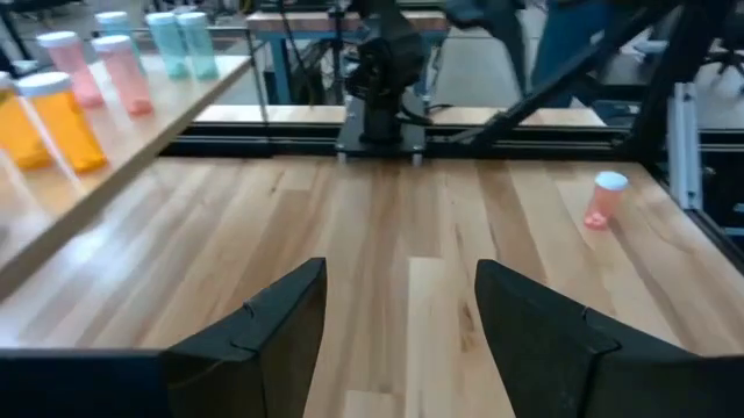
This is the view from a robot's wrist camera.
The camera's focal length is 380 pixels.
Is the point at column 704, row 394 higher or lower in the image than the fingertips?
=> Lower.
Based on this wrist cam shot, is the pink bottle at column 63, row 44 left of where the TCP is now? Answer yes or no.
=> Yes.
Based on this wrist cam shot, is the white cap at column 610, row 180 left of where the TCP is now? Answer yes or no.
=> No.
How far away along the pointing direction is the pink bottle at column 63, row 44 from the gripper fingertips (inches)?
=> 10 inches.
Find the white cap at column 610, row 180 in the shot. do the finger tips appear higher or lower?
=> Lower.
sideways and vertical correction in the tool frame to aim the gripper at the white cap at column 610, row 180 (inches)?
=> Right: 9 inches, down: 2 inches.
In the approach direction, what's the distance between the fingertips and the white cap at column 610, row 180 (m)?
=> 0.29 meters.
